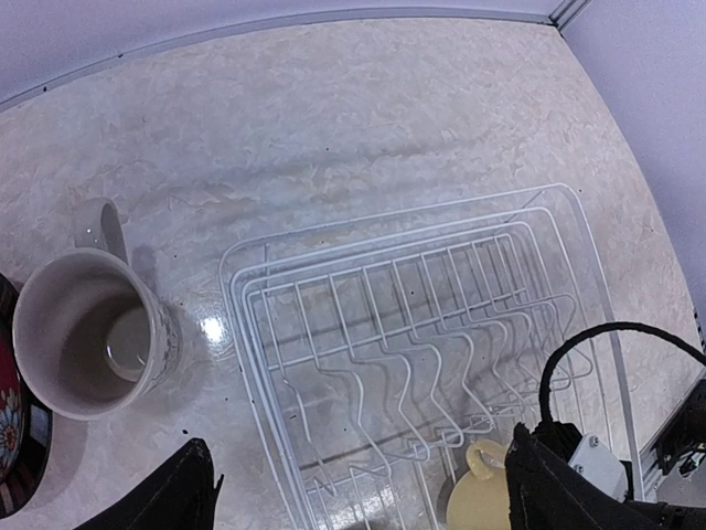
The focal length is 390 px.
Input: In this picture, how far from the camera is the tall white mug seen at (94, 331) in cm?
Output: 26.0cm
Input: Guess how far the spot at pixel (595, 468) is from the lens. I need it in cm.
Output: 18.6cm
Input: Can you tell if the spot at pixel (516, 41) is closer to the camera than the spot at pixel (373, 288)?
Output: no
